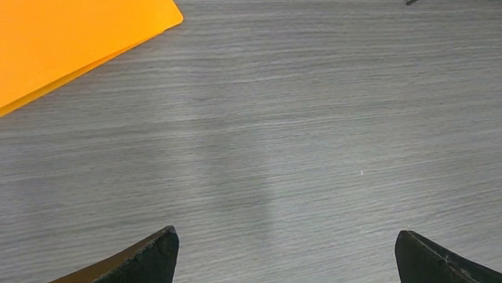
what's the forward distance to the orange board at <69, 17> from the fingertips along the approach axis
Give it in cm. Just the number.
17.1
distance left right from fingers to the orange board? Give it in cm. Just the number. Use signs: + is right.
-15.3
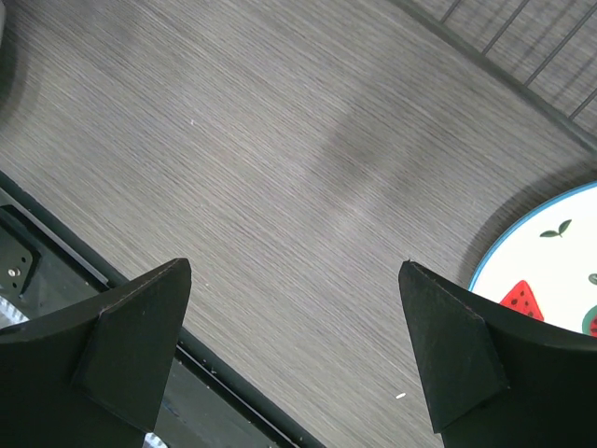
what's the forward distance to the white plate at <548, 251> from the fingertips along the approach axis
Give it in cm. Just the number.
5.4
distance left right from fingers to the white plate at <548, 251>? Give it in cm. Just the number. Use signs: + is right.
16.2
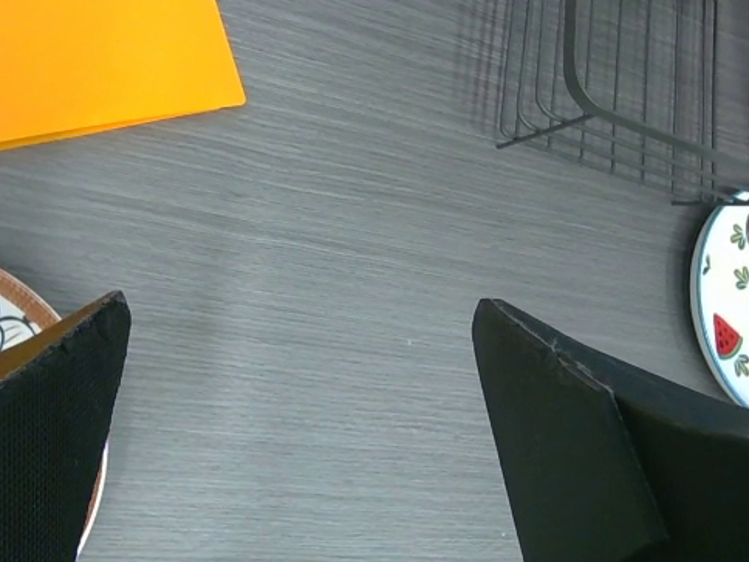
what's the forward distance to the orange board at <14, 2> from the fingertips along the approach axis
Give it in cm. Just the number.
24.5
distance left right from fingers to the orange board? Give it in cm. Just the number. Positive means right.
-17.1
